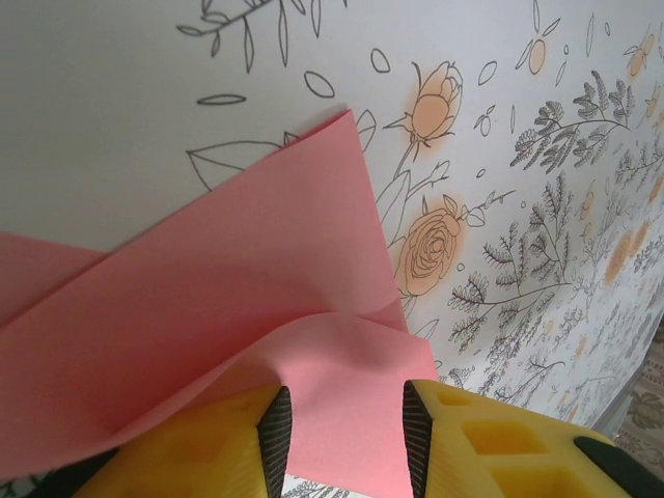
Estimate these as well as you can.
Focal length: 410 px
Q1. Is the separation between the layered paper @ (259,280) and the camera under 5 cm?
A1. No

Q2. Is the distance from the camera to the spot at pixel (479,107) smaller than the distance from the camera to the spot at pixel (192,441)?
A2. No

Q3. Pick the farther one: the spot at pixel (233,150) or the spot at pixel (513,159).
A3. spot at pixel (513,159)

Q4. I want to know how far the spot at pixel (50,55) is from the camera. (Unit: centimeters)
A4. 4.7

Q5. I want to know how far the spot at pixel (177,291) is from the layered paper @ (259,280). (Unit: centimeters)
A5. 1.6

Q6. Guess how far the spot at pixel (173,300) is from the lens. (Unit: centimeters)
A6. 6.6

